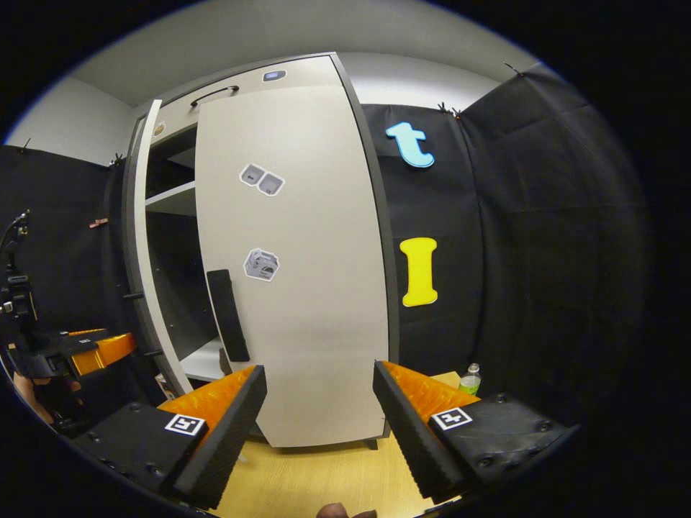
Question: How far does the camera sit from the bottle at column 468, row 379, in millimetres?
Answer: 501 mm

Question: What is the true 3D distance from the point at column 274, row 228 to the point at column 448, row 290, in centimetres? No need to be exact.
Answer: 88 cm

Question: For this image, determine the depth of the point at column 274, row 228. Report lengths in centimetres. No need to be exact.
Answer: 32 cm

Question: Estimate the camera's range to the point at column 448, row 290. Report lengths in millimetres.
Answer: 952 mm

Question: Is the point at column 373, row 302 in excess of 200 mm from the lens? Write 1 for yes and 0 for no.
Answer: 1

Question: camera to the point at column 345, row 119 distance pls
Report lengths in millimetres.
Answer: 309 mm

